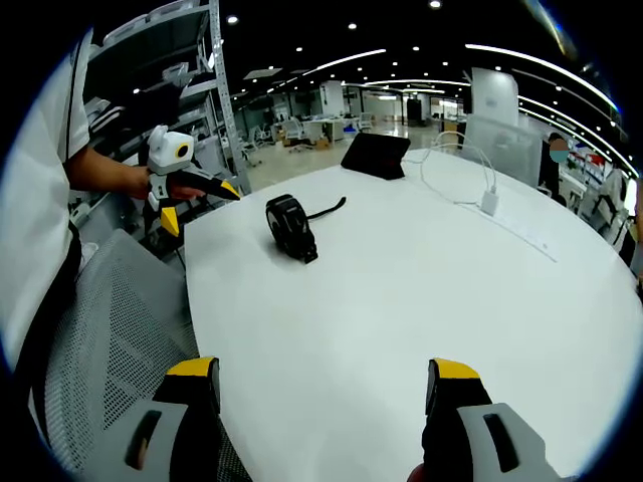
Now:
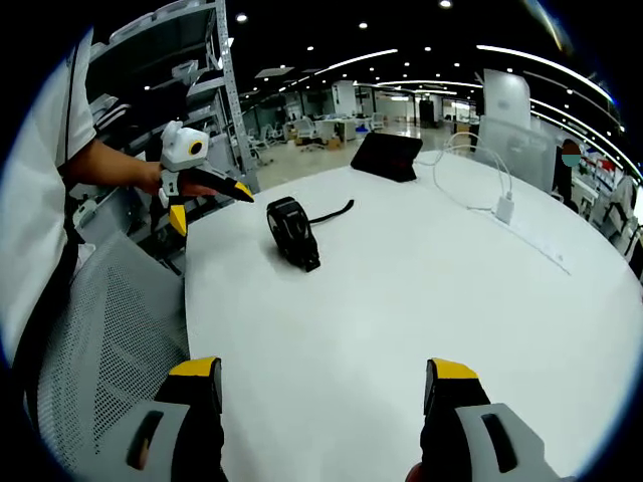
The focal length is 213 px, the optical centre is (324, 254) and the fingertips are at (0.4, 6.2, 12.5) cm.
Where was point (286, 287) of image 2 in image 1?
[284, 282]
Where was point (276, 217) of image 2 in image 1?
[276, 213]
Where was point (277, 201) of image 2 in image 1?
[276, 198]
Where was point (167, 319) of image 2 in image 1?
[170, 316]
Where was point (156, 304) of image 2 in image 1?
[159, 301]
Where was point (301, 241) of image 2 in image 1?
[300, 235]
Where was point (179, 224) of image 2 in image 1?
[171, 226]
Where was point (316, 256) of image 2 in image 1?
[313, 248]
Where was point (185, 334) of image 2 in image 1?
[190, 330]
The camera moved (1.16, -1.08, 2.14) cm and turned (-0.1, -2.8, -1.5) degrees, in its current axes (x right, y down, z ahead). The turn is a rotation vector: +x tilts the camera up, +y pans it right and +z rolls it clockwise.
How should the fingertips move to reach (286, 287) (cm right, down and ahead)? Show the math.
Same point in image 1: (284, 282)
Lens distortion: small
With the camera's turn undone = (284, 282) rotated by (0.1, 2.8, 1.5) degrees = (294, 280)
Parallax in x = 294 − 286 = 8 px, too small to triangulate
Depth by eye ≈ 27.7 cm
Right of the camera = (x − centre x) × depth ÷ focal length = (286 − 324) × 27.7 ÷ 213 = -4.9 cm
Down from the camera = (y − centre y) × depth ÷ focal length = (287 − 254) × 27.7 ÷ 213 = 4.3 cm
Offset = (right, down, depth) − fingertips = (-4.9, 4.3, 27.7) − (0.4, 6.2, 12.5) = (-5.3, -1.9, 15.2) cm
If I closed now, would that point be between the fingertips? no
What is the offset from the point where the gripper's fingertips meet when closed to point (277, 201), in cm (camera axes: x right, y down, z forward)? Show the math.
Same point in image 1: (276, 198)
Lens distortion: small
With the camera's turn undone = (276, 198) rotated by (0.1, 2.8, 1.5) degrees = (288, 197)
Parallax in x = 288 − 277 = 11 px
Pixels from centre = 288 − 324 = -36 px
Depth = (focal length × move right − pixels from centre × move ahead) ÷ parallax = (213 × 1.16 − (-36) × 2.14) ÷ 11 = (247.08 − (-77.04)) ÷ 11 = 324.12 ÷ 11 = 29.5 cm
Right of the camera ≈ -6.7 cm
Down from the camera ≈ -7.6 cm
Offset = (right, down, depth) − fingertips = (-6.7, -7.6, 29.5) − (0.4, 6.2, 12.5) = (-7.1, -13.8, 17.0) cm
If I closed now, would that point be between the fingertips? no
